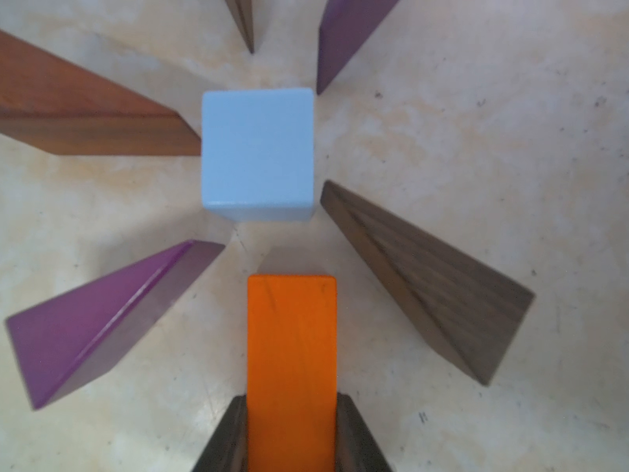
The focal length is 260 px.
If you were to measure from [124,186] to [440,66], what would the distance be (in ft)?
0.412

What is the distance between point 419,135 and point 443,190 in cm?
2.1

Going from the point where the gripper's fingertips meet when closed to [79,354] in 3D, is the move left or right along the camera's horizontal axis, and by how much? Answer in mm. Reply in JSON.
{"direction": "left", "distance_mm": 57}

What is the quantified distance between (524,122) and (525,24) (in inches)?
1.28

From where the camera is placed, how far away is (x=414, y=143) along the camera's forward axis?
0.329ft

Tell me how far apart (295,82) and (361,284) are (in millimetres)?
74

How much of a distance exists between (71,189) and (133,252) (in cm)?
3.5

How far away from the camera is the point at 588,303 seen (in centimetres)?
10.0

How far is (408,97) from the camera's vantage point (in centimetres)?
10.1

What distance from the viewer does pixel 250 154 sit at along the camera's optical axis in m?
0.072

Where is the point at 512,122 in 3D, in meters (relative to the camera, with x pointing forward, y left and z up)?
(0.103, -0.070, 0.037)

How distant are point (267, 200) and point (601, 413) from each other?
13.4cm

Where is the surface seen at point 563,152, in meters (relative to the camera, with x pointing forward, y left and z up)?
(0.103, -0.088, 0.027)

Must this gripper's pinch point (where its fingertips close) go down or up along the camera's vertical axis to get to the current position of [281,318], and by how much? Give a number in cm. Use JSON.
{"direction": "up", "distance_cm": 3.2}

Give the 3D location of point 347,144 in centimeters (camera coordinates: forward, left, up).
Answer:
(9.9, -1.2, 3.1)

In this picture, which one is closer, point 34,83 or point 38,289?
point 34,83

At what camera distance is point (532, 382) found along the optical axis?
9.8cm

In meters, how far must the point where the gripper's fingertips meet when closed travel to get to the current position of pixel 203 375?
0.036

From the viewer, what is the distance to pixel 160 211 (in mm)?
98

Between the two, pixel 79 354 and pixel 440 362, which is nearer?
pixel 79 354

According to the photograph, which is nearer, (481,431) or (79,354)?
(79,354)

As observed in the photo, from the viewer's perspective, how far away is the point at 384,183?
0.324 ft

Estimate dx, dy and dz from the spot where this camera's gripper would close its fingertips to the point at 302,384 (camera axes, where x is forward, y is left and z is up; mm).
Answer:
(-14, -3, 14)

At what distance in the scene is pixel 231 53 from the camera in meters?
0.102

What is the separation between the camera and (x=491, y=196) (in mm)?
101
